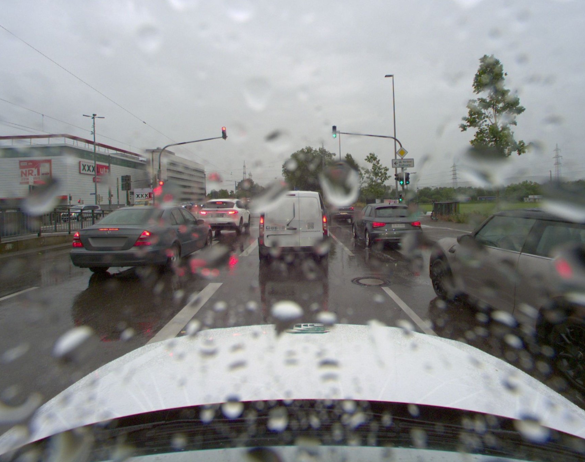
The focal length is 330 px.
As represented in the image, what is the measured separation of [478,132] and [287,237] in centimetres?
1407

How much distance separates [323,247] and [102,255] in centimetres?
456

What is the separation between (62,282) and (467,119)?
18085mm

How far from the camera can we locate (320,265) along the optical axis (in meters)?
7.82

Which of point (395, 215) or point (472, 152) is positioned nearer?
point (395, 215)

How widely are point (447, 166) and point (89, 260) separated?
70.4 ft

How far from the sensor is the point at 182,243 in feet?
25.5

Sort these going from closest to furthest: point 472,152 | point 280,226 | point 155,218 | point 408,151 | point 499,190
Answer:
point 155,218
point 280,226
point 499,190
point 472,152
point 408,151

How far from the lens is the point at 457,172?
2148 centimetres

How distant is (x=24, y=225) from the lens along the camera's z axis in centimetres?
1037

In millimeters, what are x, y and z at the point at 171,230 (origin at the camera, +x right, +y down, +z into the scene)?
(-2582, -36, 7142)

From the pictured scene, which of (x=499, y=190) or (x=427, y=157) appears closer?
(x=499, y=190)

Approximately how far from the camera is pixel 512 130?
15.5m

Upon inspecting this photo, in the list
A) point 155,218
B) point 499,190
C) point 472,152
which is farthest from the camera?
point 472,152

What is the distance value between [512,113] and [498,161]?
239 centimetres

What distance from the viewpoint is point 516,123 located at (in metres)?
16.5

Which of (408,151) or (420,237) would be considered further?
(408,151)

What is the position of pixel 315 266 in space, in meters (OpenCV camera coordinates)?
(0.54, 0.80, 7.74)

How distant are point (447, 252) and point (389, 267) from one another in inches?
197

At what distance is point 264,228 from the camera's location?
308 inches

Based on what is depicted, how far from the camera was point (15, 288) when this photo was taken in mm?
10119

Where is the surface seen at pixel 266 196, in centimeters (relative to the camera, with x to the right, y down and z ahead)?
(-60, -82, 779)

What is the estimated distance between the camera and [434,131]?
70.4 feet
